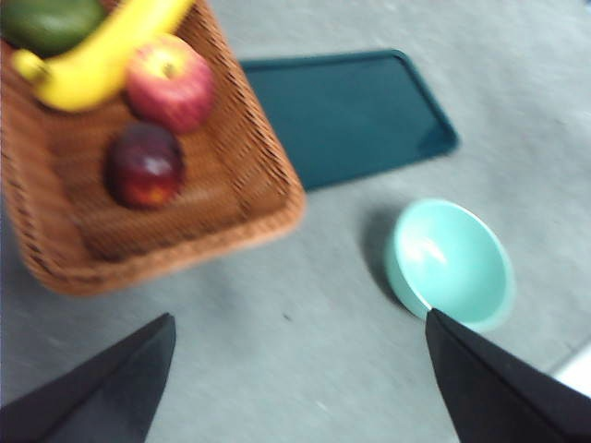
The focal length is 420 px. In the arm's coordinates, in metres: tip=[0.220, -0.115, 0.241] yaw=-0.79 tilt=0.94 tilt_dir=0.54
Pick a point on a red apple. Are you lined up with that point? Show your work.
Red apple: pixel (170, 83)
Going straight down, the gripper lands at: (208, 417)
Error right in the picture ≈ -0.067 m
Error up in the picture ≈ 0.225 m
Picture right, in the arm's axes = (cos(yaw), sin(yaw)) = (cos(-0.79), sin(-0.79)) = (0.704, -0.710)
Picture up, in the arm's axes = (-sin(yaw), cos(yaw)) = (0.710, 0.704)
Move = error right * picture right + error up * picture up = -0.067 * (0.704, -0.710) + 0.225 * (0.710, 0.704) = (0.113, 0.206) m
Target = tip + move = (0.220, -0.115) + (0.113, 0.206) = (0.333, 0.091) m
Distance to move = sqrt(0.113^2 + 0.206^2) = 0.235 m
Lined up (within 0.02 m)? 0.235 >= 0.02, so no
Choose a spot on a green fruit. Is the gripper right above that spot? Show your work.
Green fruit: pixel (47, 19)
Going straight down, the gripper lands at: (208, 417)
Error right in the picture ≈ -0.169 m
Error up in the picture ≈ 0.271 m
Picture right, in the arm's axes = (cos(yaw), sin(yaw)) = (cos(-0.79), sin(-0.79)) = (0.704, -0.710)
Picture up, in the arm's axes = (-sin(yaw), cos(yaw)) = (0.710, 0.704)
Move = error right * picture right + error up * picture up = -0.169 * (0.704, -0.710) + 0.271 * (0.710, 0.704) = (0.073, 0.311) m
Target = tip + move = (0.220, -0.115) + (0.073, 0.311) = (0.293, 0.196) m
Distance to move = sqrt(0.073^2 + 0.311^2) = 0.319 m
Lined up (within 0.02 m)? 0.319 >= 0.02, so no
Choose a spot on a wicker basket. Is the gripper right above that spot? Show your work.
Wicker basket: pixel (268, 175)
Going straight down, the gripper lands at: (208, 417)
Error right in the picture ≈ 0.022 m
Error up in the picture ≈ 0.180 m
Picture right, in the arm's axes = (cos(yaw), sin(yaw)) = (cos(-0.79), sin(-0.79)) = (0.704, -0.710)
Picture up, in the arm's axes = (-sin(yaw), cos(yaw)) = (0.710, 0.704)
Move = error right * picture right + error up * picture up = 0.022 * (0.704, -0.710) + 0.180 * (0.710, 0.704) = (0.143, 0.111) m
Target = tip + move = (0.220, -0.115) + (0.143, 0.111) = (0.363, -0.004) m
Distance to move = sqrt(0.143^2 + 0.111^2) = 0.181 m
Lined up (within 0.02 m)? 0.181 >= 0.02, so no
